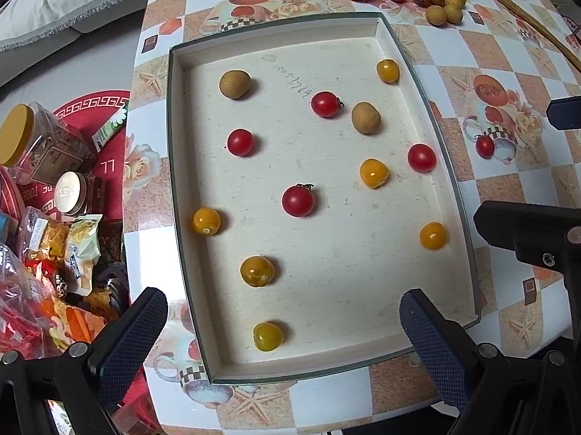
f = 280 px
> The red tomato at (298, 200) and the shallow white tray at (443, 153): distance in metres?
About 0.120 m apart.
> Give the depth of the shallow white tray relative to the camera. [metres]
About 0.190 m from the camera.
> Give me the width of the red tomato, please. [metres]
Close to 0.024 m.
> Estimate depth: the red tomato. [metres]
Depth: 0.200 m.
